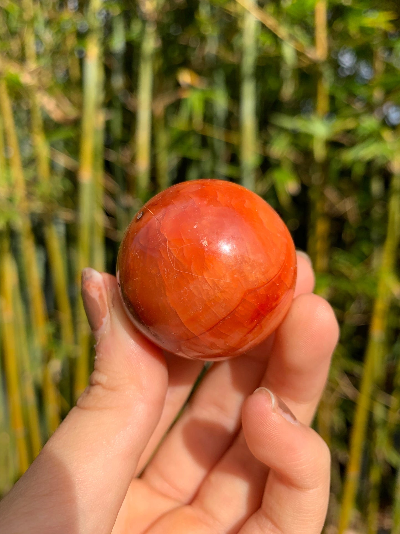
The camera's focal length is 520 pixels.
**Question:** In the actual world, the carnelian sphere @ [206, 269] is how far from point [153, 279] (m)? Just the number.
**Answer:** 0.014

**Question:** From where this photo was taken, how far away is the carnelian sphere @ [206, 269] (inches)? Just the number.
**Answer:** 5.1

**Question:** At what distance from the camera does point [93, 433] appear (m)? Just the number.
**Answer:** 0.136

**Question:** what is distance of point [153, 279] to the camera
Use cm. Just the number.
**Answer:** 13.2

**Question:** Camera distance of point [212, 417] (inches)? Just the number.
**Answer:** 7.0

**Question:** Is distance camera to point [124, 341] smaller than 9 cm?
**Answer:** nope

